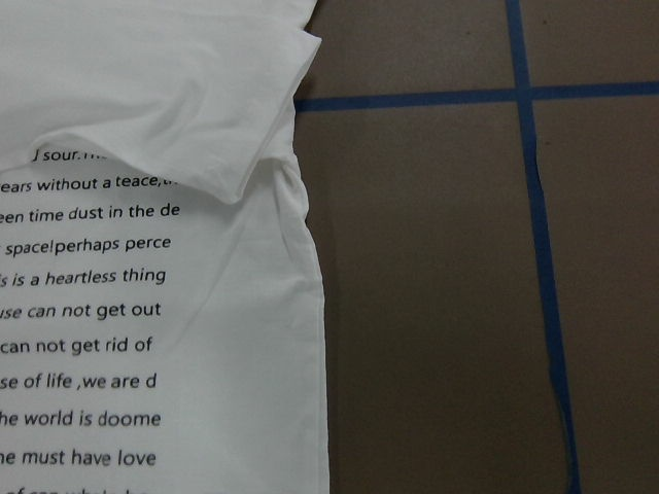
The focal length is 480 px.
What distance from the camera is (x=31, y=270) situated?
319mm

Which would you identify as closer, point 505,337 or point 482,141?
point 505,337

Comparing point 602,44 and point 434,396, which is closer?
point 434,396

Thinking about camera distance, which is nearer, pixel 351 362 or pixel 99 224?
pixel 351 362

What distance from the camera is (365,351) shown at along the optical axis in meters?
0.292

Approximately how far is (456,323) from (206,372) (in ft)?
0.515

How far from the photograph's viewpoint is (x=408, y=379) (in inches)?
11.29

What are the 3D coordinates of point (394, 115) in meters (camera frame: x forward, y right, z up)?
(0.329, 0.044, 0.090)

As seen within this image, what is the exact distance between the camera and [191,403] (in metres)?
0.290

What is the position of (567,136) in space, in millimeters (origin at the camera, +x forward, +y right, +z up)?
(318, 158, 73)

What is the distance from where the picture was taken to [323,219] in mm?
315

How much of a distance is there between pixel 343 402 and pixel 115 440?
0.459 feet

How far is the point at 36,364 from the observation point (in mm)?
303

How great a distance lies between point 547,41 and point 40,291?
15.23 inches

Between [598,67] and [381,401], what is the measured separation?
0.887ft

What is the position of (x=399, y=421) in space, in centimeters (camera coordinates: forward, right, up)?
(28.1, 4.0, -10.4)

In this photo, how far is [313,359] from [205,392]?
69 mm

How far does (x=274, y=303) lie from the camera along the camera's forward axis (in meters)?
0.300

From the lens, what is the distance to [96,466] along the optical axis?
28.5cm

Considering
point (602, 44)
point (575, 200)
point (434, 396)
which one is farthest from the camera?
point (602, 44)

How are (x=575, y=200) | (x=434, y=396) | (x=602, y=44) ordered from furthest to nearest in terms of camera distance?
(x=602, y=44) → (x=575, y=200) → (x=434, y=396)

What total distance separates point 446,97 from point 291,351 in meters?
0.201

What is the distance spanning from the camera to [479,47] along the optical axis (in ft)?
1.110
